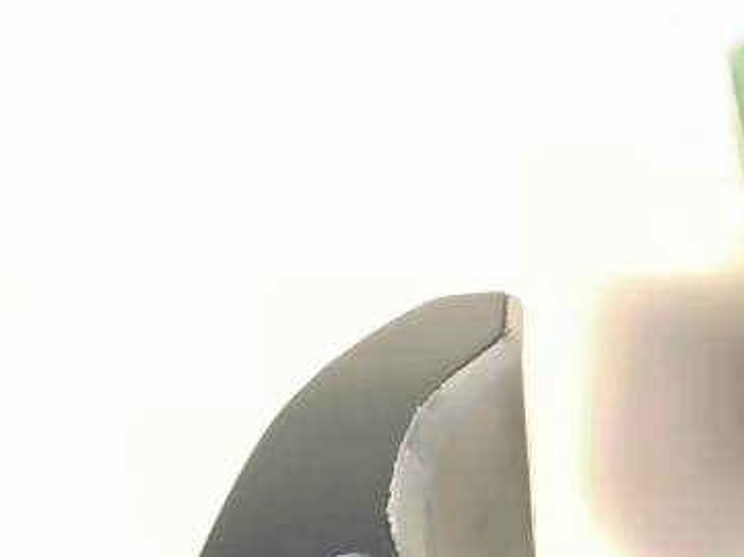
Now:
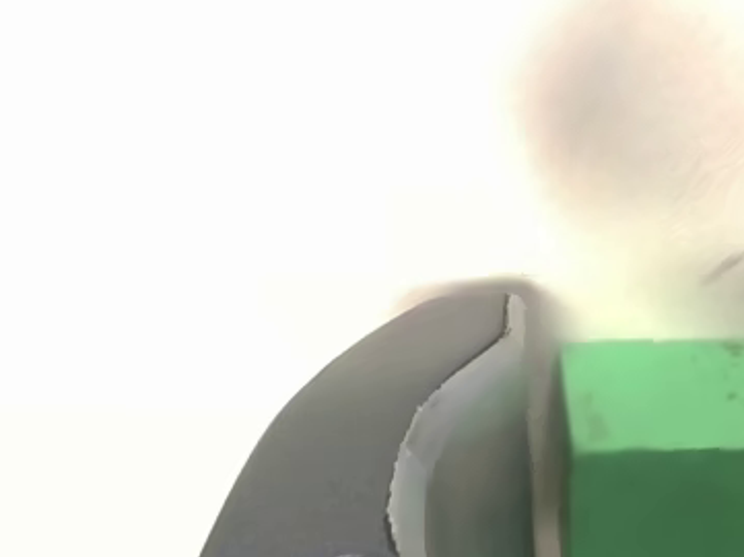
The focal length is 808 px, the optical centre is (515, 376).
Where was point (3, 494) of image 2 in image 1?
[339, 245]
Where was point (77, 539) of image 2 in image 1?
[391, 274]
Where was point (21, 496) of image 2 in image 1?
[352, 244]
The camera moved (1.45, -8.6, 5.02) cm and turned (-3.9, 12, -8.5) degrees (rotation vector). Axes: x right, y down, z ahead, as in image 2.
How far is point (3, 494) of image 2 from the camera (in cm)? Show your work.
Match in image 1: (339, 245)
Lens distortion: small
Without the rotation = (339, 245) rotated by (3.9, -12, 8.5) degrees = (175, 136)
Shift in y = 136 - 494 = -358 px
Pixels from centre = 136 - 376 = -240 px
Depth = (focal length * move down - pixels from centre * move ahead) / shift = (808 * (-8.6) - (-240) * 5.02) / (-358) = (-6948.8 - (-1204.8)) / (-358) = -5744 / (-358) = 16.0 cm
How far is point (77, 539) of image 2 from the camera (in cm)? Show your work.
Match in image 1: (391, 274)
Lens distortion: small
Without the rotation = (391, 274) rotated by (3.9, -12, 8.5) degrees = (230, 179)
Shift in y = 179 - 539 = -360 px
Pixels from centre = 179 - 376 = -197 px
Depth = (focal length * move down - pixels from centre * move ahead) / shift = (808 * (-8.6) - (-197) * 5.02) / (-360) = (-6948.8 - (-988.94)) / (-360) = -5959.86 / (-360) = 16.6 cm
